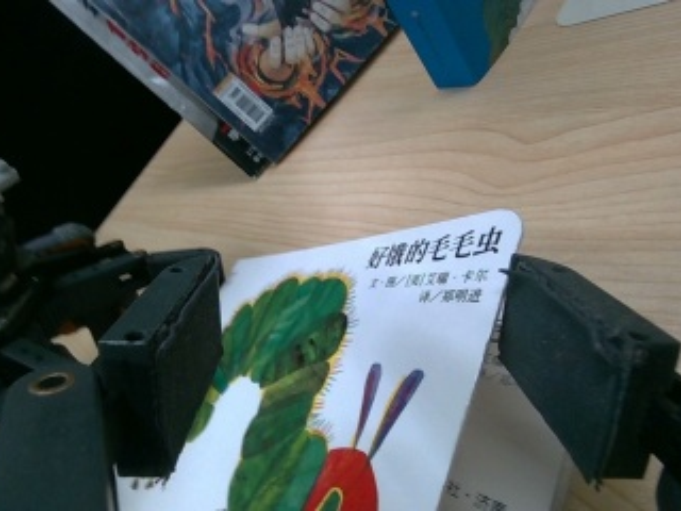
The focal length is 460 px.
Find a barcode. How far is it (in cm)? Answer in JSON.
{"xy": [237, 99], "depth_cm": 32.4}
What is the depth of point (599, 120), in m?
0.18
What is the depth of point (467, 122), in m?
0.23
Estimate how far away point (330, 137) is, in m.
0.31
